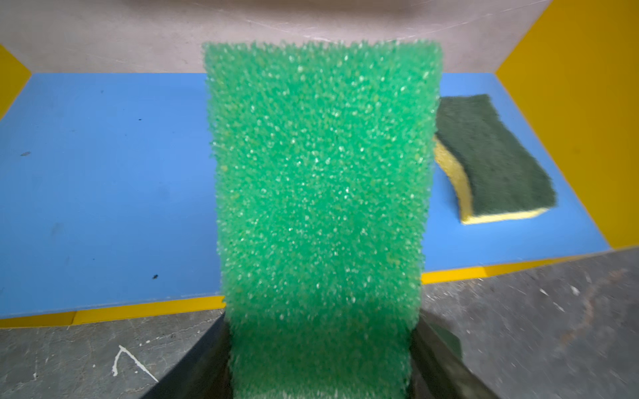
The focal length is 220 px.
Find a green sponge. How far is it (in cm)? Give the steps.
Position in the image: (502, 185)
Edges: (463, 96), (513, 218)
Size in the image = sqrt((513 - 463)**2 + (218 - 96)**2) = 132 px
True size ~ 11.3 cm
Depth = focal length * true size / size in the image = 220 * 11.3 / 132 = 18.8 cm
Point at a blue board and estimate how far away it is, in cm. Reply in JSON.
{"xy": [107, 165], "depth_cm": 17.7}
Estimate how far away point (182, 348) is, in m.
0.245
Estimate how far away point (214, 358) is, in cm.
6.8
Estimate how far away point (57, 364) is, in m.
0.232
